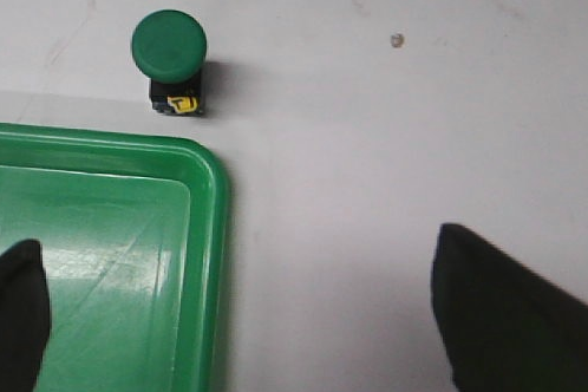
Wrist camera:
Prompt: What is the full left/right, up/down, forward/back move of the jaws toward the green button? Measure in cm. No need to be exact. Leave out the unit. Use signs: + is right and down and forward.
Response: [-4, +0, +19]

